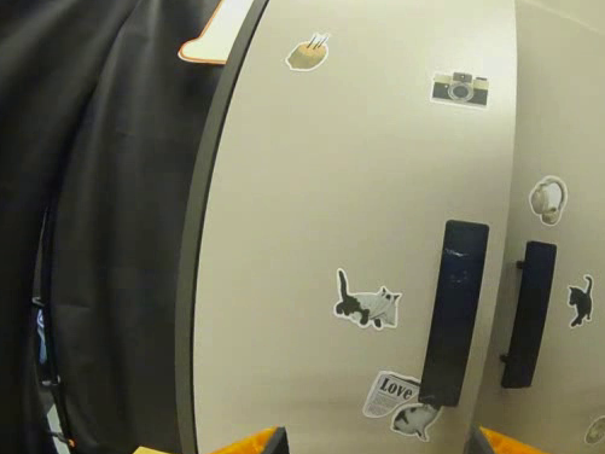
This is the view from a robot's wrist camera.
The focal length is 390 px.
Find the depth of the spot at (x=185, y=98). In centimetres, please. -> Roughly 73.1cm.
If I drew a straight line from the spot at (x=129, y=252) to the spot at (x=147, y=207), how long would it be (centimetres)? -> Roughly 10.5cm.
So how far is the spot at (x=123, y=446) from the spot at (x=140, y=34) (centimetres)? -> Roughly 102.2cm.
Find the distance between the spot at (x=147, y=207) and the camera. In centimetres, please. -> Roughly 71.3cm.
